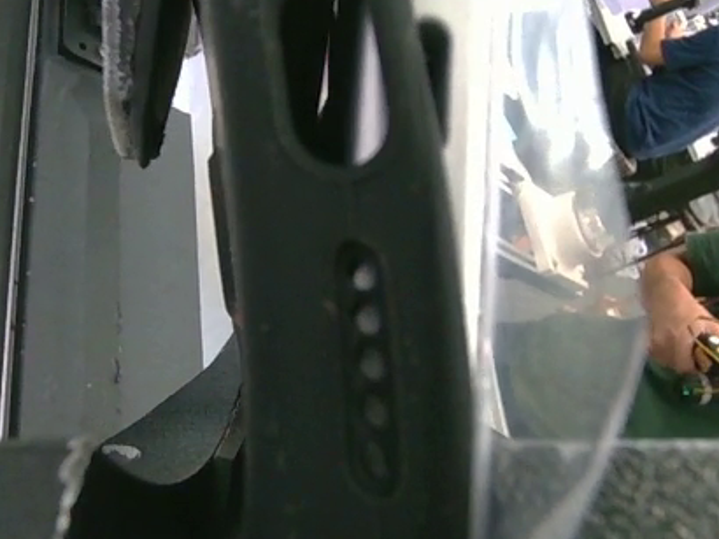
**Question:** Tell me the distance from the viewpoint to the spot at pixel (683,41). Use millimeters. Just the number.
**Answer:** 2665

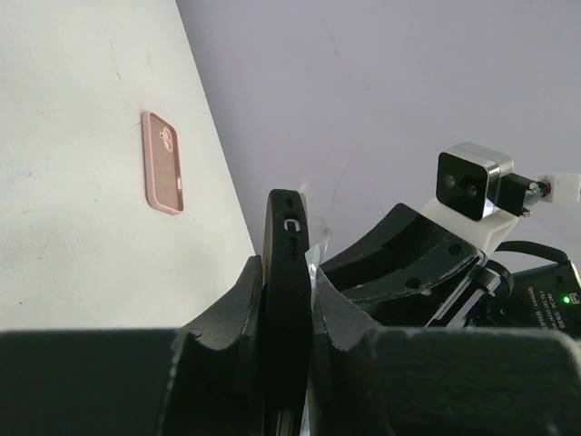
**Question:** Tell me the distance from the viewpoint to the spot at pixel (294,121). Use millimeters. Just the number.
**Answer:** 794

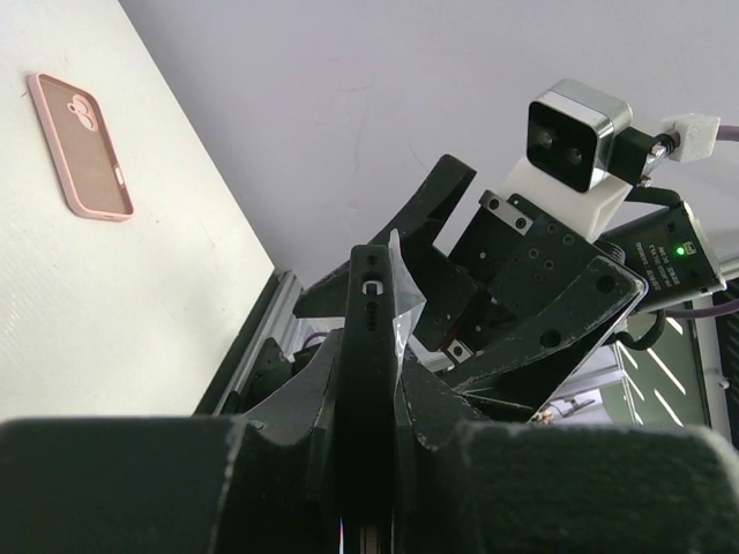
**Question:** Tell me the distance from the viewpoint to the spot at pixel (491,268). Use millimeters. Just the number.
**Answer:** 260

